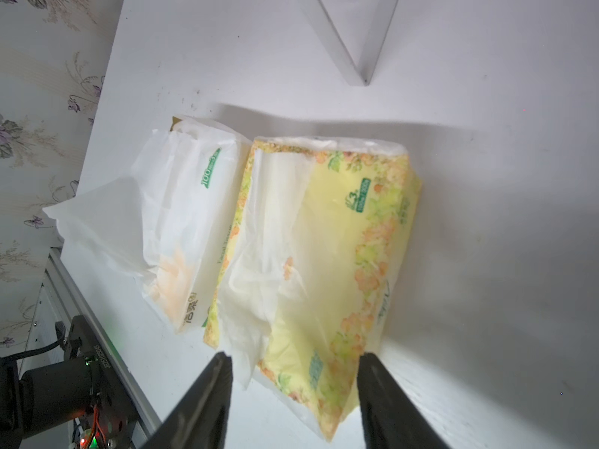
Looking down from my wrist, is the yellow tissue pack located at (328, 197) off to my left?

no

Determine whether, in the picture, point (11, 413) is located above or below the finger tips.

below

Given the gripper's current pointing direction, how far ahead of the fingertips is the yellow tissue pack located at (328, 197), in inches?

about 2.0 inches

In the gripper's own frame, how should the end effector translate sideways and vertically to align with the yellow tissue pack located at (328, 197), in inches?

right: 0.7 inches, up: 1.7 inches

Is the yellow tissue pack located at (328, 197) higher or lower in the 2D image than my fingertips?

higher

